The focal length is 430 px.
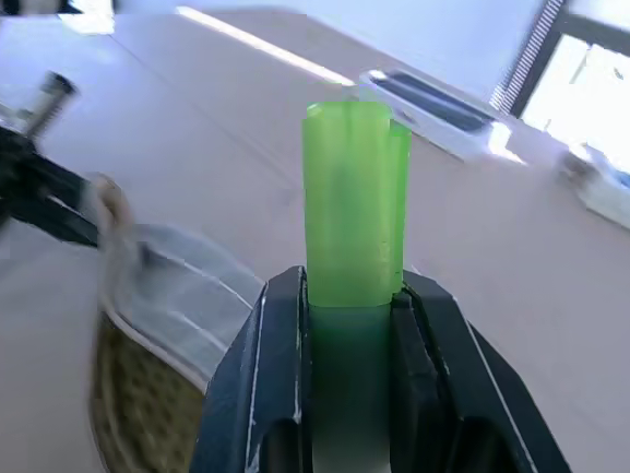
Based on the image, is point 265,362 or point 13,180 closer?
point 265,362

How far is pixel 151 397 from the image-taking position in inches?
7.81

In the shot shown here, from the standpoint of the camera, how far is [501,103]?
2.695 feet

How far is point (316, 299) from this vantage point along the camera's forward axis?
3.03 inches

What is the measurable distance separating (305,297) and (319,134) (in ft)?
0.10

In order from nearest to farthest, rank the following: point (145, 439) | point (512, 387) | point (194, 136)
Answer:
point (512, 387) < point (145, 439) < point (194, 136)

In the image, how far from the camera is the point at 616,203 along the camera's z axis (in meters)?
0.43

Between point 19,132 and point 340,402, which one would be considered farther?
point 19,132

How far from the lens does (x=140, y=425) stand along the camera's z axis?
192 mm

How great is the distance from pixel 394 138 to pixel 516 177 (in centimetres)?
46.3

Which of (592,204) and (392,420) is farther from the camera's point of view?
(592,204)

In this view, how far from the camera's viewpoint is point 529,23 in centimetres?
77.7

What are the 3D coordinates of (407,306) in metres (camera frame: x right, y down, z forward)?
(0.016, 0.012, 0.077)

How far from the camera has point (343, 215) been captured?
0.07 meters

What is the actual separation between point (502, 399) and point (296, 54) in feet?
2.18

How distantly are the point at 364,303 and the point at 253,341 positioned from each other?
0.066 feet

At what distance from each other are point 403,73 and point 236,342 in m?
0.58

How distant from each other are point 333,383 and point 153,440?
0.498 feet

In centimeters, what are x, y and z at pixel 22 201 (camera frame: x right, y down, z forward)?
(-15.1, -1.8, 21.5)

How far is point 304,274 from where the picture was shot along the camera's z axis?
0.09m

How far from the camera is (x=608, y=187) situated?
43.6cm

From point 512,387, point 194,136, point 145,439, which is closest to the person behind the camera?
point 512,387

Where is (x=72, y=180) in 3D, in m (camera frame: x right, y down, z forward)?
(-0.127, -0.029, 0.220)
